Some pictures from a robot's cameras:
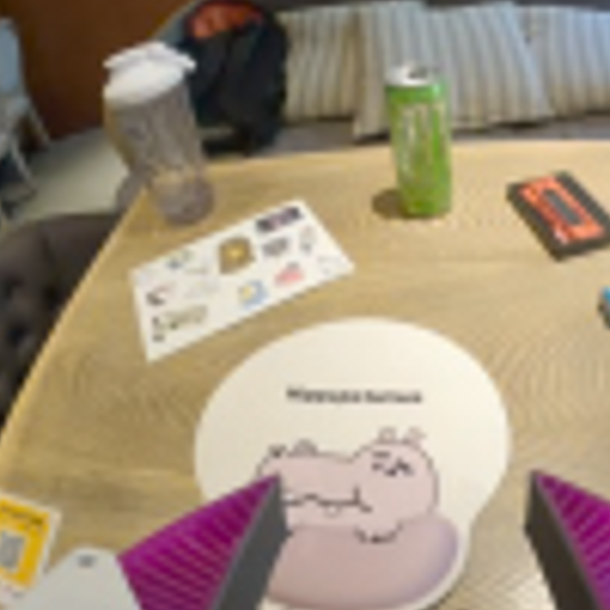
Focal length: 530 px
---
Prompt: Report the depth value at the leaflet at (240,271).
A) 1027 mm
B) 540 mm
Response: B

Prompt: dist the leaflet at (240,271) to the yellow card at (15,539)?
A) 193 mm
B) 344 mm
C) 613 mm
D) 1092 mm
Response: B

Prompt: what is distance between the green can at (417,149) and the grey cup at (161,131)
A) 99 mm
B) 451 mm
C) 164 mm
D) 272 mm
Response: D

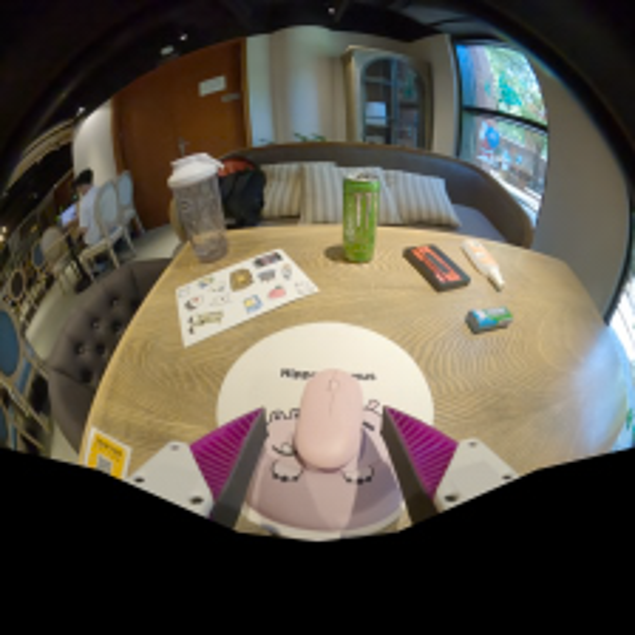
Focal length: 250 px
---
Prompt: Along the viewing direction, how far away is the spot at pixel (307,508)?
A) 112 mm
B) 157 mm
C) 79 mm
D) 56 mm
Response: B

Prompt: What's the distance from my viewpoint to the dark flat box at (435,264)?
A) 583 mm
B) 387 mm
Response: B

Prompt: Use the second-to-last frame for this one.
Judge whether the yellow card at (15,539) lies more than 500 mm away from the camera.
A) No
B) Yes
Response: A

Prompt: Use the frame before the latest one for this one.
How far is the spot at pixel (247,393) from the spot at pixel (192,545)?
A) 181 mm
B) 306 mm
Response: B

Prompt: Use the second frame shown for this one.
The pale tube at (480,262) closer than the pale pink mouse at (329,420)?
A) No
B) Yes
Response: A

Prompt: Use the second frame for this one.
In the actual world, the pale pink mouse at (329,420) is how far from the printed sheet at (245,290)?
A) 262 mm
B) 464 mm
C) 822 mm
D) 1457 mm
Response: A

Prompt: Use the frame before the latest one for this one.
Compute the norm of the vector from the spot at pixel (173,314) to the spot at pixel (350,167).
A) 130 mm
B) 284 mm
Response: B

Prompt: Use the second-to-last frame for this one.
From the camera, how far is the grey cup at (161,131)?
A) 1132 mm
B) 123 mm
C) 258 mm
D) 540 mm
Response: D

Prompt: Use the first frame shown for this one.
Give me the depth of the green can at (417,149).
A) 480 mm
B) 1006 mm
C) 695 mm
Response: A

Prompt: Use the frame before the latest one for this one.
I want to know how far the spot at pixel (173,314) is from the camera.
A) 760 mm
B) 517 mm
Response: B

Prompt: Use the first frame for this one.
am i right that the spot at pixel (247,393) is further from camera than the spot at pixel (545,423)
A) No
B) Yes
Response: B

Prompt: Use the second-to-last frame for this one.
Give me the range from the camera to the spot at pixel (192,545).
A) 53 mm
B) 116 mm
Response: B

